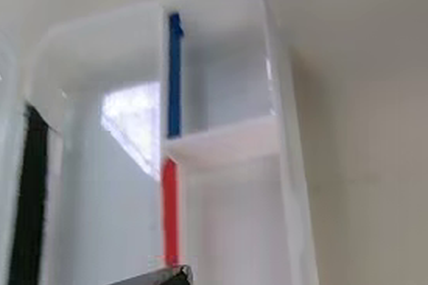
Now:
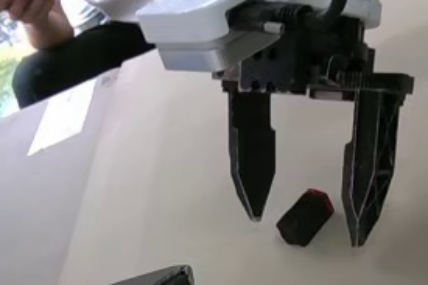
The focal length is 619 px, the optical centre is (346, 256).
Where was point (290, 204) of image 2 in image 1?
out of view
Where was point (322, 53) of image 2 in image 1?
out of view
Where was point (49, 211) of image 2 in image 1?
out of view
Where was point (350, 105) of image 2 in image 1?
out of view
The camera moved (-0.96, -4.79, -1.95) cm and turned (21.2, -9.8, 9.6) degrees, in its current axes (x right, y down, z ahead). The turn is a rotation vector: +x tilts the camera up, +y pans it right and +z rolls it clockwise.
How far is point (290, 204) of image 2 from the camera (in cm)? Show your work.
In image 1: out of view, so can't triangulate
Depth by eye: about 36.3 cm
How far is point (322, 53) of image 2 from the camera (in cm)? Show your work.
In image 1: out of view, so can't triangulate
Depth by eye: about 26.0 cm
